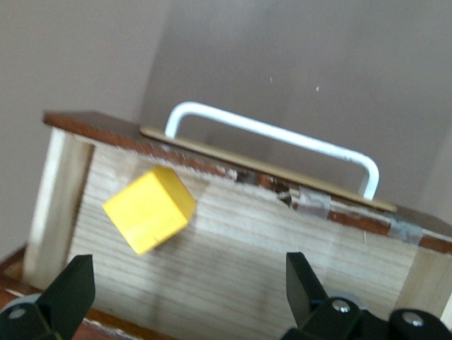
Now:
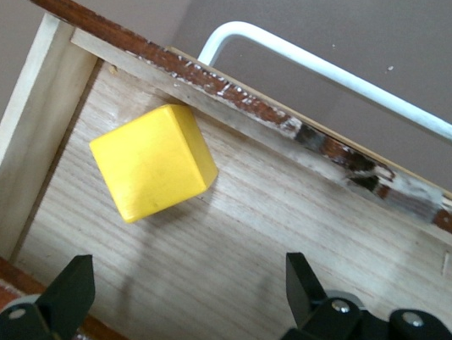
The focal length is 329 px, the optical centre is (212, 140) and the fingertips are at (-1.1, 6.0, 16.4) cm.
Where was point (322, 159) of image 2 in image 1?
[259, 187]
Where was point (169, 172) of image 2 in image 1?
[161, 215]
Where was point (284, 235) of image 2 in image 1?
[252, 238]
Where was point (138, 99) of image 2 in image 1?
[128, 161]
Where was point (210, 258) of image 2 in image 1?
[203, 265]
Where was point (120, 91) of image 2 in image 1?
[114, 158]
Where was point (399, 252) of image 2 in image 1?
[333, 234]
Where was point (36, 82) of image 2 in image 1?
[57, 172]
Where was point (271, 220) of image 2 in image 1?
[241, 230]
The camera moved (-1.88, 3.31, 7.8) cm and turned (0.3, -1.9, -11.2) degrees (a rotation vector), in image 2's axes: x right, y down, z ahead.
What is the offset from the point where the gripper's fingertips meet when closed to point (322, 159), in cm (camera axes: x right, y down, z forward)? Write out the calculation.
In image 1: (259, 187)
Lens distortion: small
Without the rotation = (259, 187) rotated by (-0.3, 1.9, 11.2) degrees = (260, 198)
Parallax in x = 260 - 322 = -62 px
Pixels from centre = 260 - 212 = 48 px
Depth = (focal length * move right - pixels from centre * move ahead) / parallax = (329 * (-1.88) - 48 * 7.8) / (-62) = (-618.52 - 374.4) / (-62) = -992.92 / (-62) = 16.0 cm
Right of the camera = (x - centre x) * depth / focal length = (322 - 212) * 16.0 / 329 = 5.3 cm
Down from the camera = (y - centre y) * depth / focal length = (159 - 140) * 16.0 / 329 = 0.9 cm
Offset = (right, down, depth) - fingertips = (5.3, 0.9, 16.0) - (-1.1, 6.0, 16.4) = (6.4, -5.1, -0.4) cm
Between the fingers? no
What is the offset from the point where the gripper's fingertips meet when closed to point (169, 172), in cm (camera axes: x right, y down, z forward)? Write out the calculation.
In image 1: (161, 215)
Lens distortion: small
Without the rotation = (161, 215) rotated by (-0.3, 1.9, 11.2) degrees = (158, 206)
Parallax in y = 206 - 172 = 34 px
Pixels from centre = 206 - 140 = 66 px
Depth = (focal length * move down - pixels from centre * move ahead) / parallax = (329 * 3.31 - 66 * 7.8) / 34 = (1088.99 - 514.8) / 34 = 574.19 / 34 = 16.9 cm
Right of the camera = (x - centre x) * depth / focal length = (169 - 212) * 16.9 / 329 = -2.2 cm
Down from the camera = (y - centre y) * depth / focal length = (172 - 140) * 16.9 / 329 = 1.6 cm
Offset = (right, down, depth) - fingertips = (-2.2, 1.6, 16.9) - (-1.1, 6.0, 16.4) = (-1.1, -4.4, 0.5) cm
Between the fingers? no
